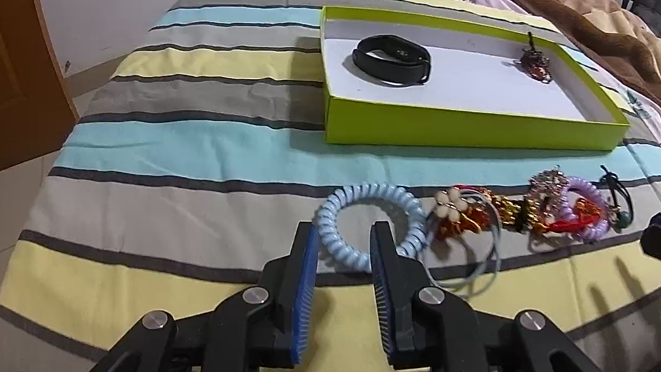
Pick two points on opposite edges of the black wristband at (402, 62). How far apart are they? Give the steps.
Physical span: about 6.7 cm
Opposite edges: (356, 47), (430, 71)
Apparent span = sqrt((430 - 356)^2 + (71 - 47)^2) = 78 px
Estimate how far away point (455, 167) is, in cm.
20.9
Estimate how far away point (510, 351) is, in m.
0.06
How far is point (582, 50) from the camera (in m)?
0.57
